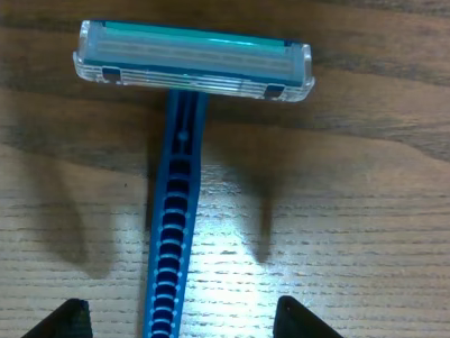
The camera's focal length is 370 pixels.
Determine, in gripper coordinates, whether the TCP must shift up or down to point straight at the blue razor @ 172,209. Up
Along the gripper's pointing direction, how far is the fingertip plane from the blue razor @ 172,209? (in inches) 0.3 in
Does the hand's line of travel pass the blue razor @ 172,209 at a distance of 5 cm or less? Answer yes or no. Yes
